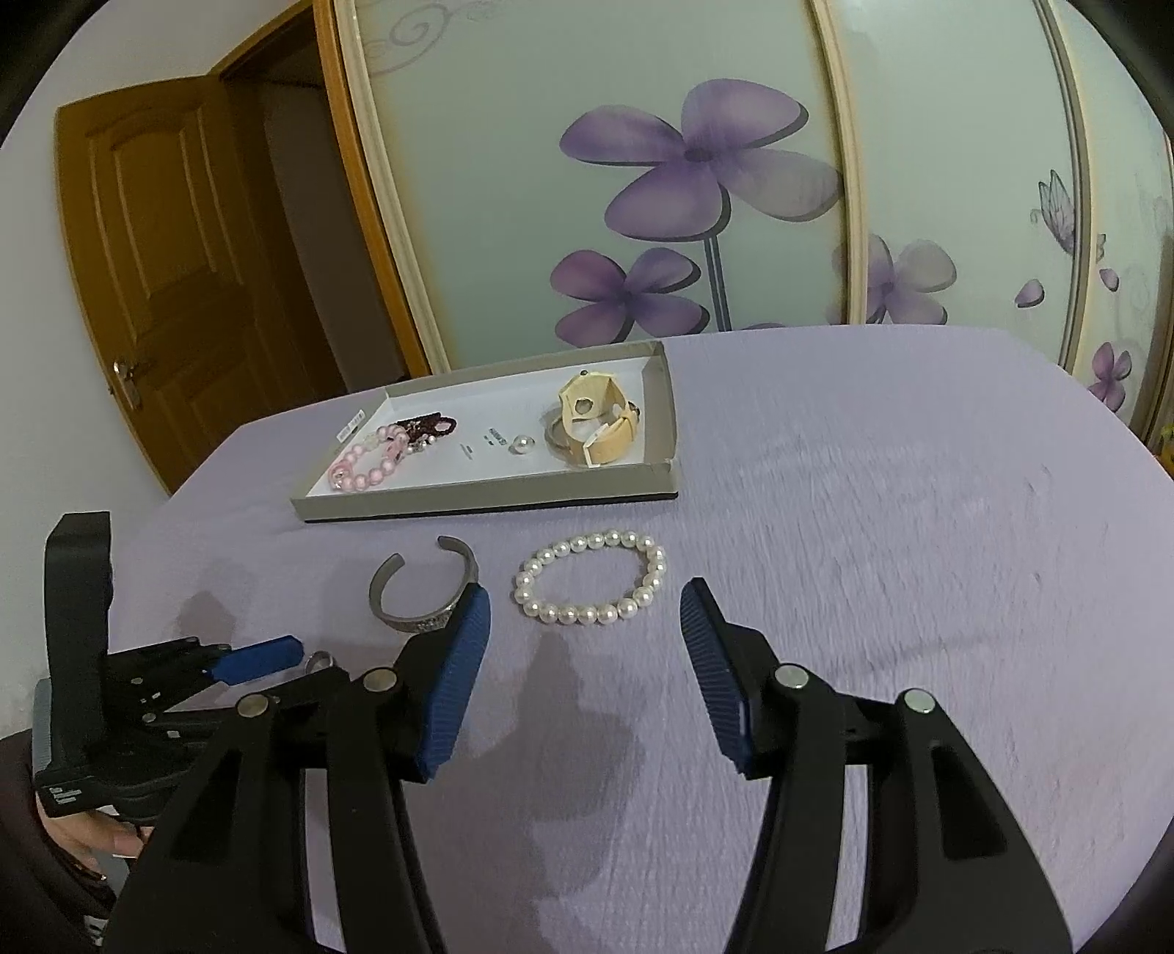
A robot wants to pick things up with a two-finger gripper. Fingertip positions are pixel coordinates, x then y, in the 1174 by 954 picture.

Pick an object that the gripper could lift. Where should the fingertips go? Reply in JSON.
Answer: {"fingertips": [[507, 586], [681, 574]]}

